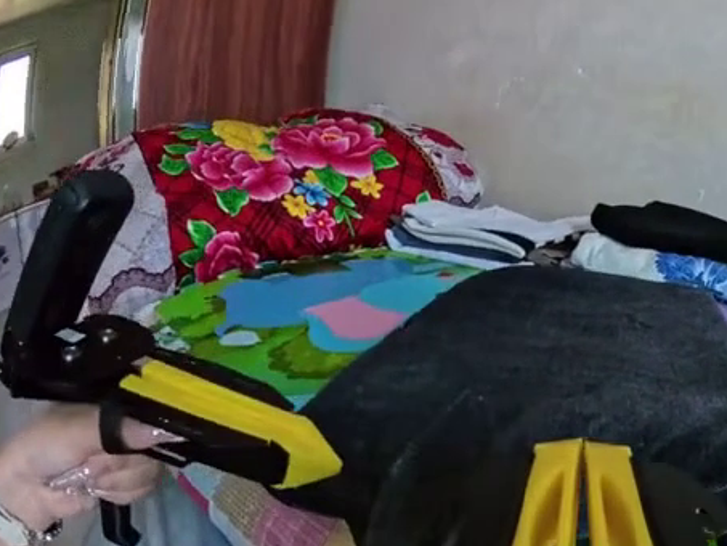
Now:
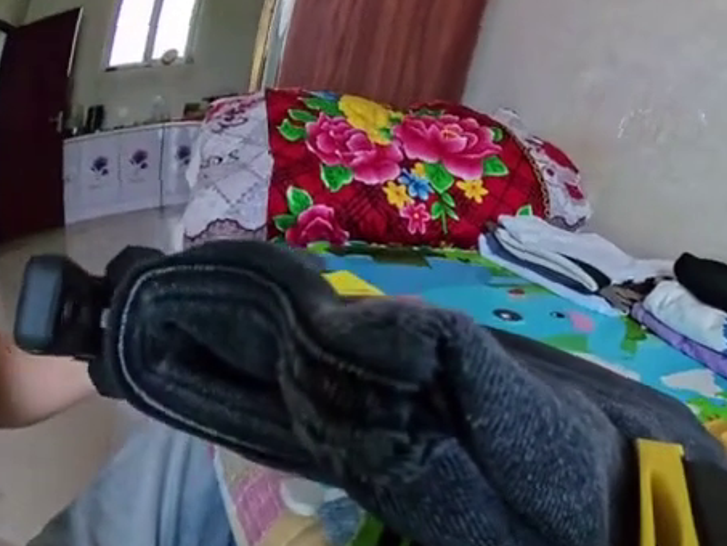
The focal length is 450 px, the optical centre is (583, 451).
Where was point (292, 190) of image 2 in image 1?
[192, 223]
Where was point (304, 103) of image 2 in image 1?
[177, 136]
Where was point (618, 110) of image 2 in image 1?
[492, 81]
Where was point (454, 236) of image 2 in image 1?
[362, 236]
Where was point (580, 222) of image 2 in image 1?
[476, 198]
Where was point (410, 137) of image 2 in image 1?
[292, 148]
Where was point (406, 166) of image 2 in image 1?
[298, 176]
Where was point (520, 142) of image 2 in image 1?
[401, 131]
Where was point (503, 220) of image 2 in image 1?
[407, 210]
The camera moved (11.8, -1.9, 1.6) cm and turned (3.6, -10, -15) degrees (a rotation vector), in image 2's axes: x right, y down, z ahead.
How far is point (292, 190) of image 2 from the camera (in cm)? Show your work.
In image 1: (192, 223)
Lens distortion: too large to triangulate
Estimated depth ≈ 81.3 cm
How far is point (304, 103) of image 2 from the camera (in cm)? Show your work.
In image 1: (177, 136)
Lens distortion: too large to triangulate
Estimated depth ≈ 94.4 cm
